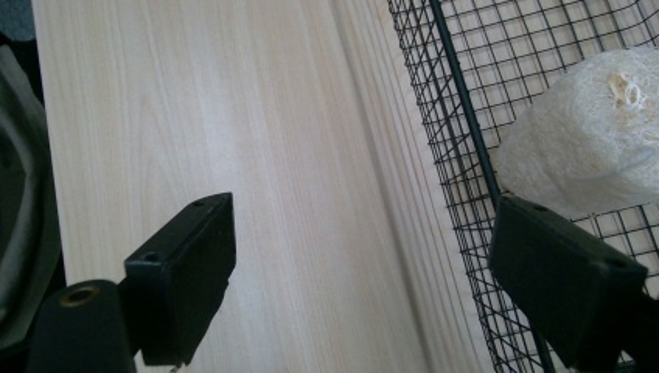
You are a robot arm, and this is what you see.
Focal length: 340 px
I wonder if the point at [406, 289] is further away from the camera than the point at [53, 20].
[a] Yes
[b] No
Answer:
b
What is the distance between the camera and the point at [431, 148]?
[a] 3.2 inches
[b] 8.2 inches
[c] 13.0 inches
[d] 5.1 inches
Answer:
b
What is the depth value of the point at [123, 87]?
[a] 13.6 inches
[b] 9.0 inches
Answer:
b
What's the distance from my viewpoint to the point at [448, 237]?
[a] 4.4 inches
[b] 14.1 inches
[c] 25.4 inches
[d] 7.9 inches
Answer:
d
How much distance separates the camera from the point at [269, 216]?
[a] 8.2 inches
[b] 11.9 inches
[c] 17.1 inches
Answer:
a
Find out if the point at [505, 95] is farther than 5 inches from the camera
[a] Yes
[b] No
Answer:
a
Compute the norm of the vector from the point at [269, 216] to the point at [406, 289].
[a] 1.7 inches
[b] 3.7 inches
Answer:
b
